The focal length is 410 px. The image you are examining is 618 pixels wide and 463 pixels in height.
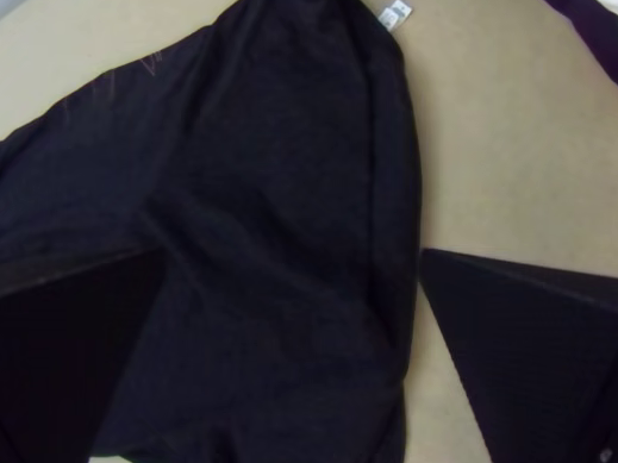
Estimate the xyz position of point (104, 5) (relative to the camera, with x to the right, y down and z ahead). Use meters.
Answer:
(-0.238, -0.250, 0.374)

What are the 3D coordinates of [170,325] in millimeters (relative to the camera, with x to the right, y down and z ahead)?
(-103, 74, 293)

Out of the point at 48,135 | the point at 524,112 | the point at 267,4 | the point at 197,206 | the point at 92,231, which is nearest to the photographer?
the point at 524,112

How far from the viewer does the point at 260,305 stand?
271mm

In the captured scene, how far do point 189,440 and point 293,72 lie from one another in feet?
0.932

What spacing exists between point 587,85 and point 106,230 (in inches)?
15.23

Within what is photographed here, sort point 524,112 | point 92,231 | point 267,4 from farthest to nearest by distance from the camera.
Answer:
point 92,231 → point 267,4 → point 524,112

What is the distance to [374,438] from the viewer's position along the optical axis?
23.1cm

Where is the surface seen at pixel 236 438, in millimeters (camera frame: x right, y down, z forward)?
(-50, 153, 268)

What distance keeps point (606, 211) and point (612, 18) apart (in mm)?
127

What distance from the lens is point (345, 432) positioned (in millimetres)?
237

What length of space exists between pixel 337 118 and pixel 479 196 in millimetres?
104

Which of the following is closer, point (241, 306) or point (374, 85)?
point (374, 85)

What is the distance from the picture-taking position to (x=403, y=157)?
239 millimetres

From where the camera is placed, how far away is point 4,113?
414mm

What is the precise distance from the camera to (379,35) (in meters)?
0.249

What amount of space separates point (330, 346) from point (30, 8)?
611mm

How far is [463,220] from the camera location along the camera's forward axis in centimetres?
24.1

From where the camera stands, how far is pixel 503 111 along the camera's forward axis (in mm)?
237

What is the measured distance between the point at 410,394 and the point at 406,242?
0.098 metres

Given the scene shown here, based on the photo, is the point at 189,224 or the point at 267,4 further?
the point at 189,224

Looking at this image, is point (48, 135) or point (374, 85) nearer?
point (374, 85)

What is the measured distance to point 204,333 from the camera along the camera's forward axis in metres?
0.284
